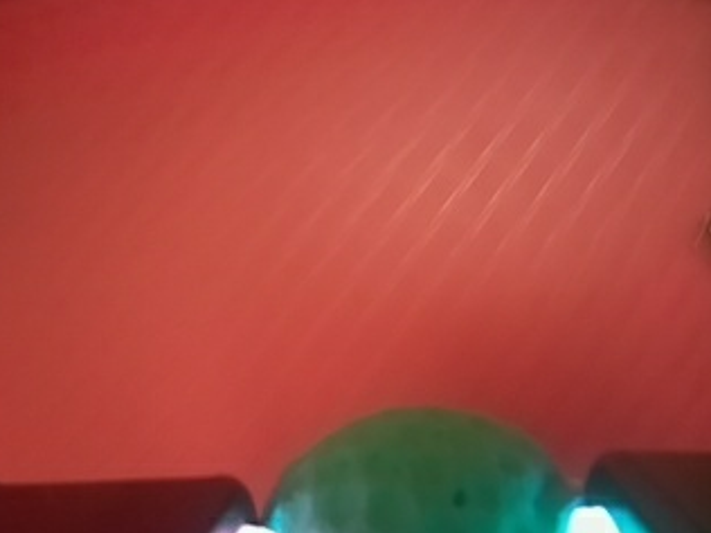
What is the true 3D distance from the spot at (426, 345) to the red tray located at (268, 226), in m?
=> 0.048 metres
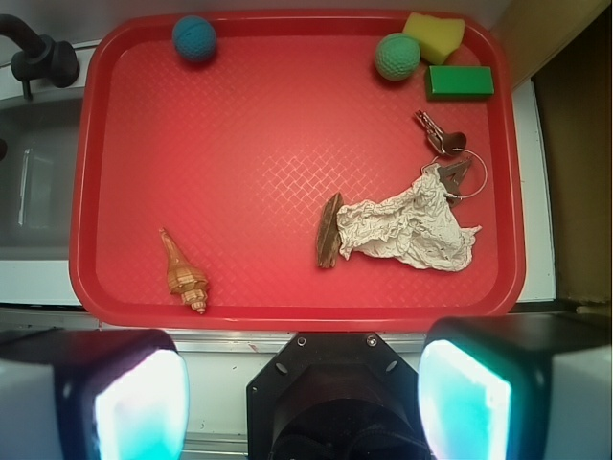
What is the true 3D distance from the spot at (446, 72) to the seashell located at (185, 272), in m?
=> 0.310 metres
